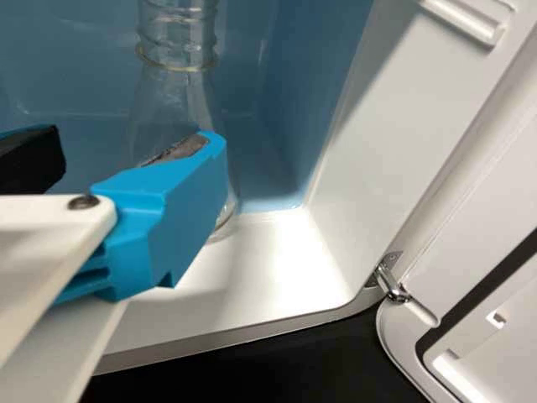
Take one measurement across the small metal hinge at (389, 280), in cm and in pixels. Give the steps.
Actual span ≈ 2.5 cm
Edges: (385, 255), (394, 301)
Span in the image = √((394 − 385)² + (301 − 255)²) = 47 px
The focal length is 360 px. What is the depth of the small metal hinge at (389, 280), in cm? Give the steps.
Distance = focal length × actual span / span in the image = 360 × 2.5 / 47 = 19.1 cm
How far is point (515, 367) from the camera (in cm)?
16.9
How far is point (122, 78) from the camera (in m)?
0.284
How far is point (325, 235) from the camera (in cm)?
24.3
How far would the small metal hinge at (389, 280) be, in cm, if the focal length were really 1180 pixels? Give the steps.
Distance = focal length × actual span / span in the image = 1180 × 2.5 / 47 = 62.8 cm
